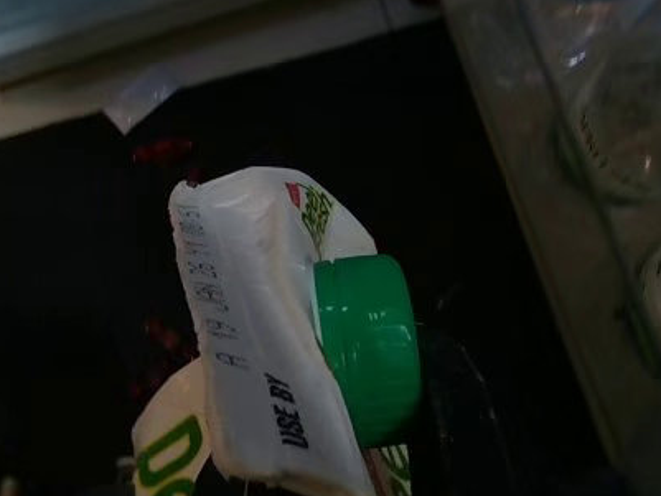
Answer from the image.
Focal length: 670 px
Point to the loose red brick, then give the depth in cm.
not in view
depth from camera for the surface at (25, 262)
65.3 centimeters
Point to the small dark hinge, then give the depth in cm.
small dark hinge not visible
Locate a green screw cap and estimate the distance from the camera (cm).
(365, 348), 8.5 centimeters
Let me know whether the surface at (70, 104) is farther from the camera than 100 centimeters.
no
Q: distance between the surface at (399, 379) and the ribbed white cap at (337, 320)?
not in frame
